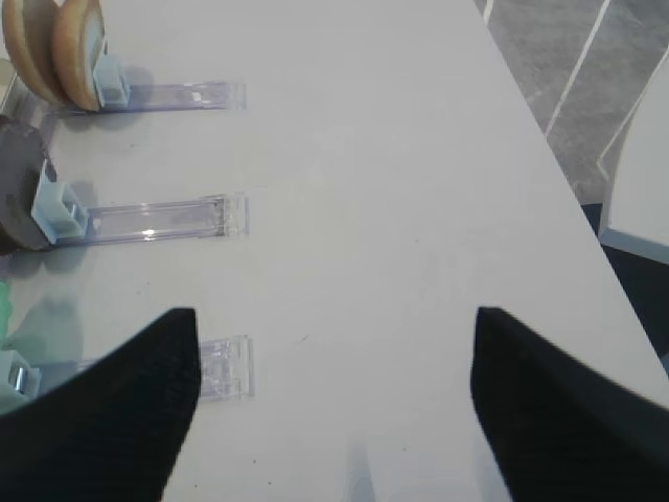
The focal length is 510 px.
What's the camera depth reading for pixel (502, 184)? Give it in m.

0.433

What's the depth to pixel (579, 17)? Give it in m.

1.793

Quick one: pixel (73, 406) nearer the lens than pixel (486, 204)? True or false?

true

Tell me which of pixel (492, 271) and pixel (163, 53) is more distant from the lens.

pixel (163, 53)

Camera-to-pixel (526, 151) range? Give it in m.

0.459

